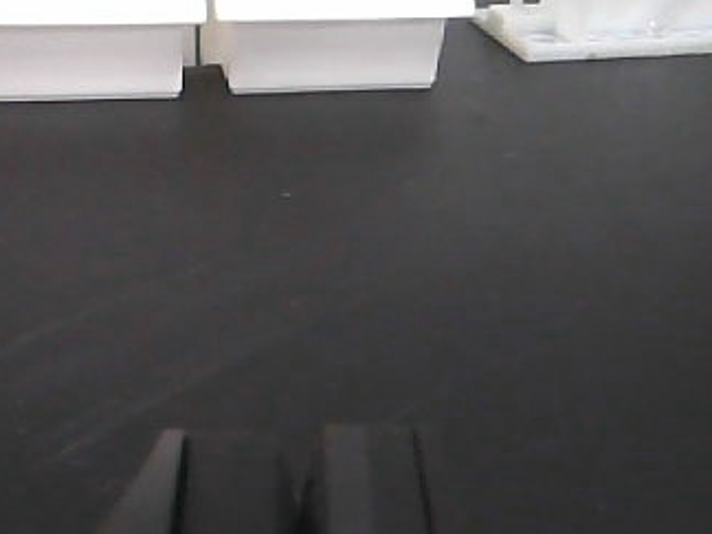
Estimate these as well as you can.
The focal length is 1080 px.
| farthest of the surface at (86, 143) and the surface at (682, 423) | The surface at (86, 143). |
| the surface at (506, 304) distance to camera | 46 cm. |
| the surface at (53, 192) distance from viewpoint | 52 cm. |
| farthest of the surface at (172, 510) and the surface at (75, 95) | The surface at (75, 95). |
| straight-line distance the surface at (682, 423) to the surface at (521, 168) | 21 cm. |
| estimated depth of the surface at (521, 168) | 58 cm. |
